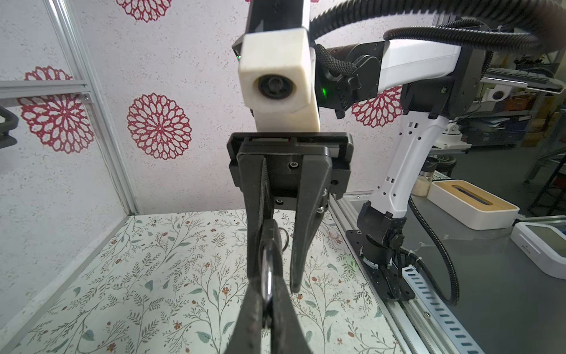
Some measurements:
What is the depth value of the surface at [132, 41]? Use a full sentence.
Judging by eye, the surface at [132, 41] is 22.3 inches from the camera.
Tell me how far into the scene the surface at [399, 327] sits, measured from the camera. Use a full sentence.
Judging by eye, the surface at [399, 327] is 14.6 inches from the camera.
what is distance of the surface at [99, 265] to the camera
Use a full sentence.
In this image, the depth of the surface at [99, 265] is roughly 20.7 inches.
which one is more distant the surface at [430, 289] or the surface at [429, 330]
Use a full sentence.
Checking the surface at [430, 289] against the surface at [429, 330], the farther from the camera turns out to be the surface at [430, 289].
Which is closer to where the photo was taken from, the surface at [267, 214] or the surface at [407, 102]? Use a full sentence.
The nearer to the camera, of the surface at [267, 214] and the surface at [407, 102], is the surface at [267, 214].
